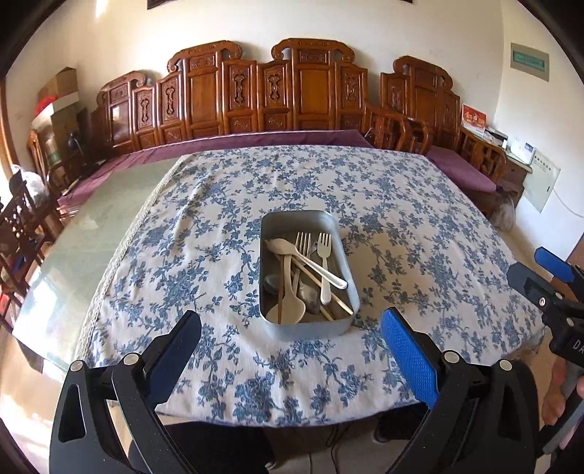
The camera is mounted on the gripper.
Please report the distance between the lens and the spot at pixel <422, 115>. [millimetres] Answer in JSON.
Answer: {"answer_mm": 1194}
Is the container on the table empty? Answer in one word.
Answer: No
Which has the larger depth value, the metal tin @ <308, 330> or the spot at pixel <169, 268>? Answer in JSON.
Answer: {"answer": "spot at pixel <169, 268>"}
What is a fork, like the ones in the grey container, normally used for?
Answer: Picking up and eating food
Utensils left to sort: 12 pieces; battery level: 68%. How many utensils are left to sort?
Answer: 12 pieces
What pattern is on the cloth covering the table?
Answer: It has a blue floral pattern on a white background.
